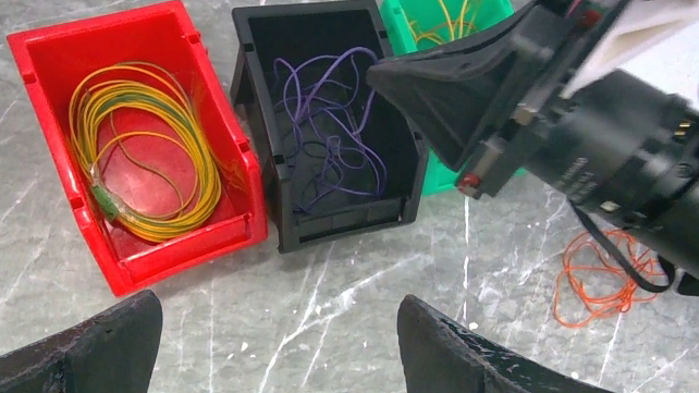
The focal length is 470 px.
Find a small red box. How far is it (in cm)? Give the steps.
Position in the image: (65, 50)
Edges: (98, 16), (195, 265)
Size in the image = √((195 − 98)² + (265 − 16)²) = 267 px
Real size ≈ 18.4 cm
Distance from the camera = focal length × real size / size in the image = 470 × 18.4 / 267 = 32.4 cm
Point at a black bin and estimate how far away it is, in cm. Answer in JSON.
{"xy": [344, 172], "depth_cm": 41.8}
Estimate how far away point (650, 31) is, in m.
0.15
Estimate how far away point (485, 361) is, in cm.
8.9
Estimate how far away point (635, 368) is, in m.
0.45
